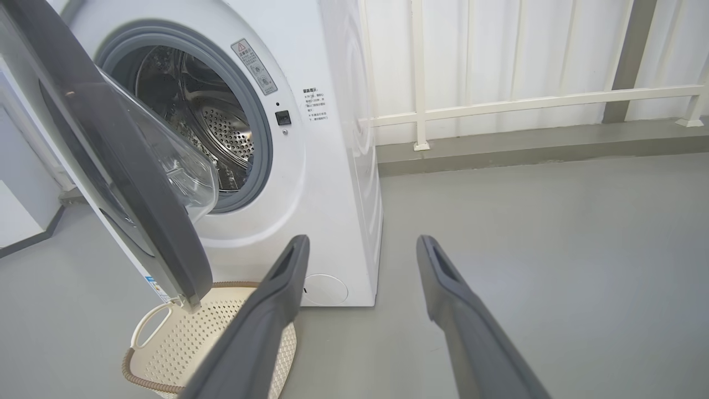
Between the spot at pixel (328, 326) and the spot at pixel (280, 228), the lens is nearest to the spot at pixel (280, 228).
In this image, the depth of the spot at pixel (192, 88) is roughly 68 cm.
Of the spot at pixel (183, 275) and the spot at pixel (349, 360), the one sitting further away is the spot at pixel (349, 360).
The camera is separated from the spot at pixel (424, 37) by 101 cm.
Going straight from the spot at pixel (280, 228) to the spot at pixel (323, 65) covers 30 cm.
From the look of it, the spot at pixel (323, 65) is 36 cm from the camera.
A straight line from the spot at pixel (424, 37) to the spot at pixel (192, 88) would be 82 cm long.
The distance separating the spot at pixel (183, 275) and the spot at pixel (328, 326) is roughly 42 cm.
